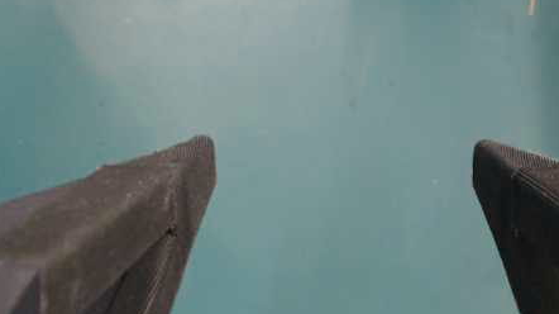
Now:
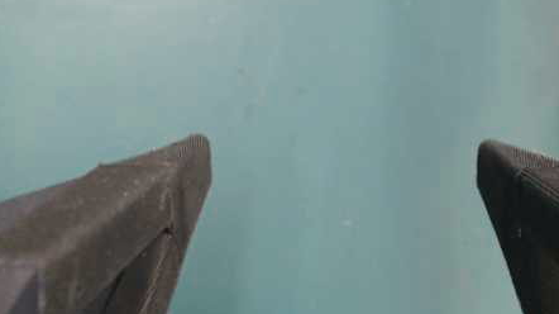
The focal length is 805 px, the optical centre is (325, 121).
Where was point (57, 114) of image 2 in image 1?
[207, 113]
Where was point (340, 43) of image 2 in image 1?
[417, 46]
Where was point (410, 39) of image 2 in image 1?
[473, 39]
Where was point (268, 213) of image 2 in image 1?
[371, 178]
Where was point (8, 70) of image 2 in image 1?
[168, 83]
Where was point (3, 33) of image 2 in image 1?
[161, 56]
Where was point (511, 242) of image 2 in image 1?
on the gripper
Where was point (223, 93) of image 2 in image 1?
[329, 90]
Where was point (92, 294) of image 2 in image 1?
on the gripper
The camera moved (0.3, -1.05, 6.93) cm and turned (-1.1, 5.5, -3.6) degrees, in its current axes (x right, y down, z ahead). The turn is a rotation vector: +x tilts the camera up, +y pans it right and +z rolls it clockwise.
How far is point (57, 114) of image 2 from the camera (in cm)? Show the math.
In image 1: (207, 113)
Lens distortion: small
Without the rotation = (207, 113) rotated by (1.1, -5.5, 3.6) degrees = (128, 87)
Shift in x = 128 - 57 = 71 px
Pixels from centre = 128 - 325 = -197 px
Depth = (focal length · move right - pixels from centre · move ahead) / shift = (805 · 0.3 - (-197) · 6.93) / 71 = (241.5 - (-1365.21)) / 71 = 1606.71 / 71 = 22.6 cm
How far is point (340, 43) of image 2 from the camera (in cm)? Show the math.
In image 1: (417, 46)
Lens distortion: small
Without the rotation = (417, 46) rotated by (1.1, -5.5, 3.6) degrees = (344, 34)
Shift in y = 34 - 43 = -9 px, too small to triangulate
Depth ≈ 25.8 cm
